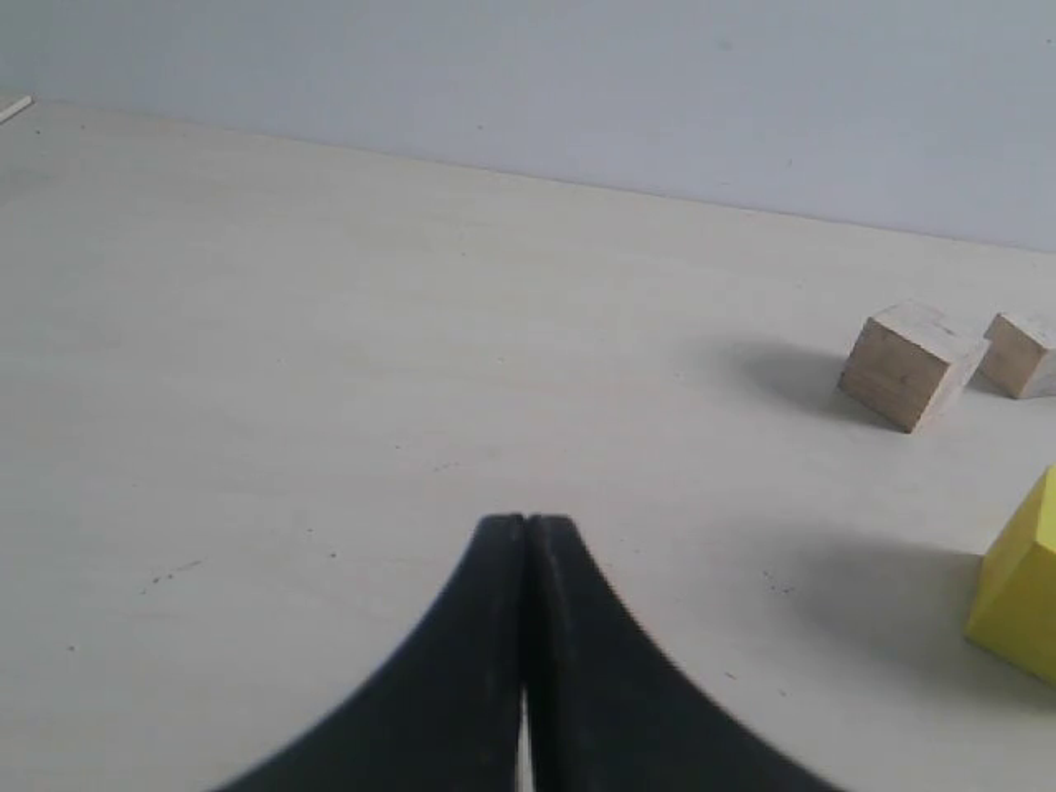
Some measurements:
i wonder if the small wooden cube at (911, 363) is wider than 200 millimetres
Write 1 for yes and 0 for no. 0
